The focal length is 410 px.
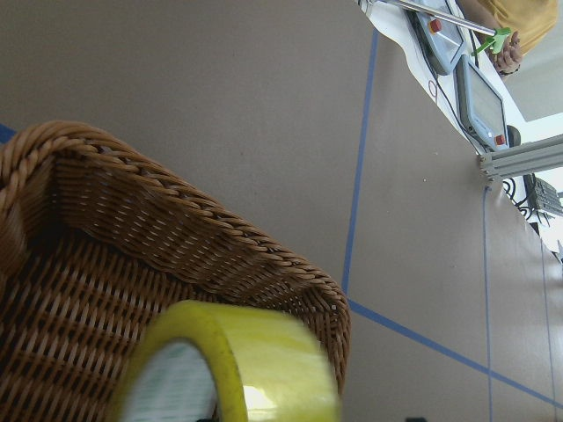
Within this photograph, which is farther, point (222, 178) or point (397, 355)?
point (397, 355)

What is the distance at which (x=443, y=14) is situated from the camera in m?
0.943

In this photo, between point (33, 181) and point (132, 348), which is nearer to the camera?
point (33, 181)

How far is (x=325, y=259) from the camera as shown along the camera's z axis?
1.351ft

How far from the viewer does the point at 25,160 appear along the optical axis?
0.562ft

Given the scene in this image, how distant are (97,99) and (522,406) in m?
0.811

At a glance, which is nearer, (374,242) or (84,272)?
(84,272)

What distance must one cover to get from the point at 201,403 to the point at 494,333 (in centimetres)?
61.8

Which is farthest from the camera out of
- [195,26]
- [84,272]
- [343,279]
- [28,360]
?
[343,279]

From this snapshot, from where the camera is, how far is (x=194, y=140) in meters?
0.328

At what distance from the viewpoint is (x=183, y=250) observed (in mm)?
251

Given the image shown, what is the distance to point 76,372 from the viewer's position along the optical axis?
0.217 m

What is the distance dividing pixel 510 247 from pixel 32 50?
0.865 metres

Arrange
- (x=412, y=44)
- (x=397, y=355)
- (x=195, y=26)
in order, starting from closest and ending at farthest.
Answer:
(x=195, y=26)
(x=397, y=355)
(x=412, y=44)

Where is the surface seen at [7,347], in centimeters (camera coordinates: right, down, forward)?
(-13.4, 6.6, 19.8)

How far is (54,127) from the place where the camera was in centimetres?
18.0

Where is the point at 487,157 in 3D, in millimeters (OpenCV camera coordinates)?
(398, -106, 788)

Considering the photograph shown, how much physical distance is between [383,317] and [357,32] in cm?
37.5

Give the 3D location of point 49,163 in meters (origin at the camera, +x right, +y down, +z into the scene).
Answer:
(-0.105, -0.023, 0.186)

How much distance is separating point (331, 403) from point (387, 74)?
516mm

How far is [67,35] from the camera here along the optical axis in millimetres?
271

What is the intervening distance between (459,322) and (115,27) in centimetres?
56.9

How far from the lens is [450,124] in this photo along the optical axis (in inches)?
28.89
